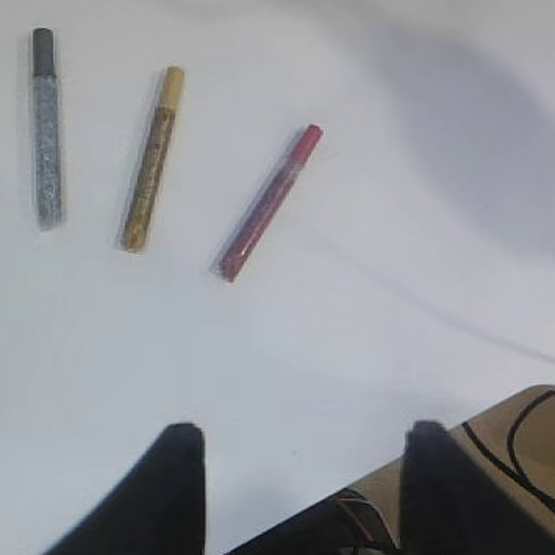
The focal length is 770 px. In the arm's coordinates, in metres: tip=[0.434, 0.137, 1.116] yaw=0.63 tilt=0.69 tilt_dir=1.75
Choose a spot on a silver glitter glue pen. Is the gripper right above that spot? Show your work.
Silver glitter glue pen: at (42, 83)
Where the gripper would land: (87, 464)
Offset right in the picture ≈ -0.043 m
Offset up in the picture ≈ 0.229 m
Picture right, in the arm's axes = (cos(yaw), sin(yaw)) = (cos(0.63), sin(0.63)) = (0.808, 0.589)
Picture up, in the arm's axes = (-sin(yaw), cos(yaw)) = (-0.589, 0.808)
Move = offset right · picture right + offset up · picture up = -0.043 · (0.808, 0.589) + 0.229 · (-0.589, 0.808) = (-0.170, 0.160) m
New position = tip + move = (0.434, 0.137) + (-0.170, 0.160) = (0.264, 0.297) m
Length of the move = √((-0.170)² + 0.160²) = 0.233 m
Lined up (within 0.02 m)? 0.233 ≥ 0.02, so no
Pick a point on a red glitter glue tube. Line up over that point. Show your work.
Red glitter glue tube: at (254, 227)
Where the gripper would land: (87, 464)
Offset right in the picture ≈ 0.094 m
Offset up in the picture ≈ 0.151 m
Picture right, in the arm's axes = (cos(yaw), sin(yaw)) = (cos(0.63), sin(0.63)) = (0.808, 0.589)
Picture up, in the arm's axes = (-sin(yaw), cos(yaw)) = (-0.589, 0.808)
Move = offset right · picture right + offset up · picture up = 0.094 · (0.808, 0.589) + 0.151 · (-0.589, 0.808) = (-0.013, 0.177) m
New position = tip + move = (0.434, 0.137) + (-0.013, 0.177) = (0.421, 0.314) m
Length of the move = √((-0.013)² + 0.177²) = 0.177 m
Lined up already (within 0.02 m)? 0.177 ≥ 0.02, so no
